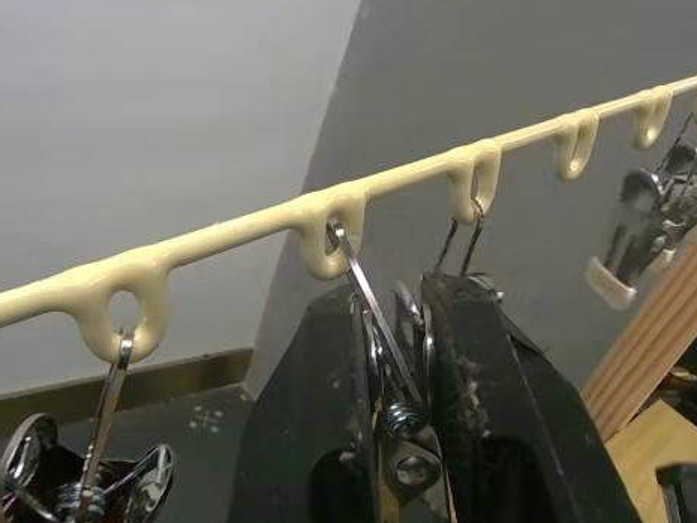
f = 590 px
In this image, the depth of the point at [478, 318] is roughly 0.082 m.
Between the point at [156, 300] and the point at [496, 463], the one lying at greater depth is the point at [156, 300].
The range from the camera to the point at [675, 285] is 0.442 m.
